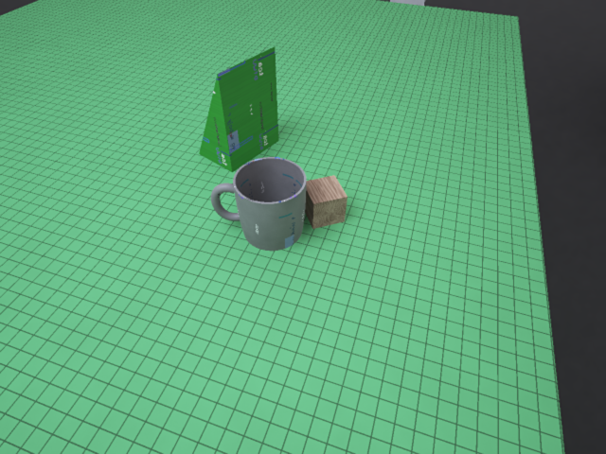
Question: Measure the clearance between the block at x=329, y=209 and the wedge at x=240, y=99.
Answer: 11.7 cm

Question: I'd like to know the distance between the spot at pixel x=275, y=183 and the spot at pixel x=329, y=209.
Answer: 7.2 cm

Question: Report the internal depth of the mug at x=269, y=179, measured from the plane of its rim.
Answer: 7.2 cm

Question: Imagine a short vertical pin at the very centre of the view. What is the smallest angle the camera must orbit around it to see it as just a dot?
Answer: 44°

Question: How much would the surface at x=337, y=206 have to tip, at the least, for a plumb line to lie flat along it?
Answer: 0°

